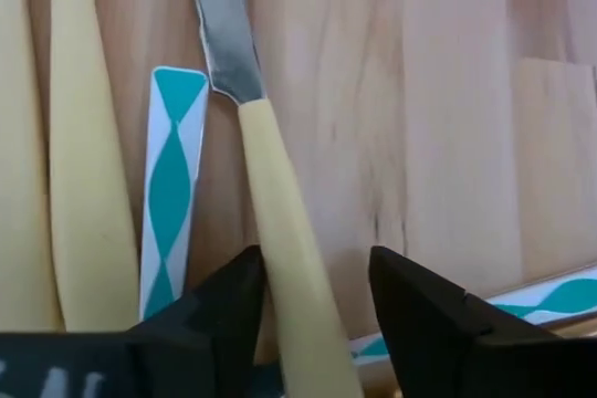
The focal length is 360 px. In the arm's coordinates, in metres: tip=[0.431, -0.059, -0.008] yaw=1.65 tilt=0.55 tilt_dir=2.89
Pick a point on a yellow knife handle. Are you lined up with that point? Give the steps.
Yellow knife handle: at (284, 243)
Spot straight below the gripper: (317, 262)
Offset right in the picture ≈ -0.014 m
Offset up in the picture ≈ 0.005 m
Picture right, in the arm's axes = (cos(yaw), sin(yaw)) = (cos(1.65), sin(1.65)) = (-0.079, 0.997)
Picture up, in the arm's axes = (-sin(yaw), cos(yaw)) = (-0.997, -0.079)
Move = offset right × picture right + offset up × picture up = -0.014 × (-0.079, 0.997) + 0.005 × (-0.997, -0.079) = (-0.004, -0.014) m
Target = tip + move = (0.431, -0.059) + (-0.004, -0.014) = (0.427, -0.073) m
Distance to move = √((-0.004)² + (-0.014)²) = 0.015 m
Lined up (within 0.02 m)? 0.015 < 0.02, so yes
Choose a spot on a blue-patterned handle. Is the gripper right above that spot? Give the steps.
Blue-patterned handle: at (169, 189)
Spot straight below the gripper: (317, 262)
Offset right in the picture ≈ -0.044 m
Offset up in the picture ≈ 0.020 m
Picture right, in the arm's axes = (cos(yaw), sin(yaw)) = (cos(1.65), sin(1.65)) = (-0.079, 0.997)
Picture up, in the arm's axes = (-sin(yaw), cos(yaw)) = (-0.997, -0.079)
Move = offset right × picture right + offset up × picture up = -0.044 × (-0.079, 0.997) + 0.020 × (-0.997, -0.079) = (-0.016, -0.045) m
Target = tip + move = (0.431, -0.059) + (-0.016, -0.045) = (0.415, -0.104) m
Distance to move = √((-0.016)² + (-0.045)²) = 0.048 m
Lined up (within 0.02 m)? 0.048 ≥ 0.02, so no
